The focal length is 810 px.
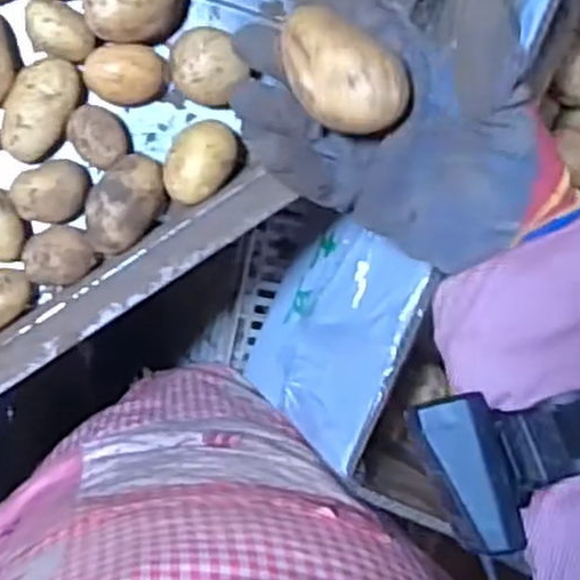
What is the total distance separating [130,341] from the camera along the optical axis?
1164 millimetres

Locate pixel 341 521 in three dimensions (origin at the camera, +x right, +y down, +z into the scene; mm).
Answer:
(26, 126, 457)

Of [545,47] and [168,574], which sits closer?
[168,574]

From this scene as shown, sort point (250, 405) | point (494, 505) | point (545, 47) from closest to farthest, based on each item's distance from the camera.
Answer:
point (494, 505) < point (545, 47) < point (250, 405)

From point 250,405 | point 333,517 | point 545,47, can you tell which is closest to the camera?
point 333,517

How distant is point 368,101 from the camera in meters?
0.357

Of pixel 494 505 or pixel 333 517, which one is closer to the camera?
pixel 494 505

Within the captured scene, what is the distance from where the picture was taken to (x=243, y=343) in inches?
31.10

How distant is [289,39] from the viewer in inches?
14.89

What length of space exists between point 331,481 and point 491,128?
0.241 meters

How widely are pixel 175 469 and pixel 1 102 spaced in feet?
0.833

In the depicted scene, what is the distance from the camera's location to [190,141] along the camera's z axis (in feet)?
1.577

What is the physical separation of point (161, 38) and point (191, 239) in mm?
125

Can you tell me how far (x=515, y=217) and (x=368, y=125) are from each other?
0.261ft

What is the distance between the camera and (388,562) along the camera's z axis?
1.428ft

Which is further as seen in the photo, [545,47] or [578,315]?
[545,47]

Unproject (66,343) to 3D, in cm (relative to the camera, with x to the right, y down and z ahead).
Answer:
(-13.3, 3.2, 47.1)

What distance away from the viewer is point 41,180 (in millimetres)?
475

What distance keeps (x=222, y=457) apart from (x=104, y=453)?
0.091m

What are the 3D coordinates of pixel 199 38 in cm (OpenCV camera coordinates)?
(-5.4, -15.0, 47.8)

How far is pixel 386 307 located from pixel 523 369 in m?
0.171

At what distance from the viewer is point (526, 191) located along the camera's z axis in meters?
0.376

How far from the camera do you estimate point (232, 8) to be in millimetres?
516
